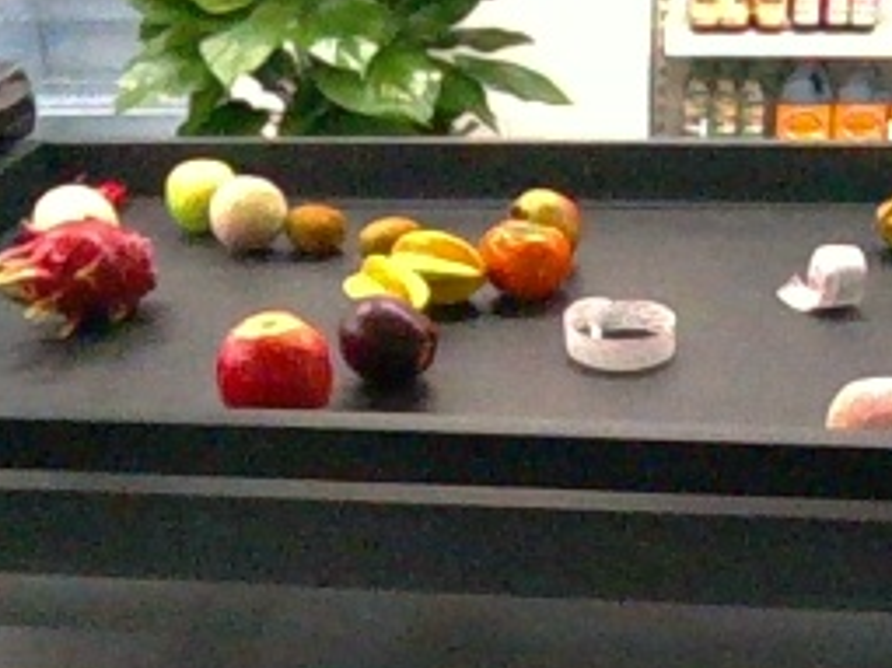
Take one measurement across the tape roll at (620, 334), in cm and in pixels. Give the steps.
Actual span ≈ 9.7 cm
Edge pixels: (564, 337), (676, 337)
Span in the image = 676 - 564 = 112 px
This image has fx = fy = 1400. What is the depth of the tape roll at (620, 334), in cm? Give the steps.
Distance = focal length * actual span / span in the image = 1400 * 9.7 / 112 = 121.2 cm
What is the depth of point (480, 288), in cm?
134.4
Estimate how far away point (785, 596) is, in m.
0.89
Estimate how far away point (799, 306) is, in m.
1.30
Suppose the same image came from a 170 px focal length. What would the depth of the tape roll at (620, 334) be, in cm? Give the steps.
Distance = focal length * actual span / span in the image = 170 * 9.7 / 112 = 14.7 cm
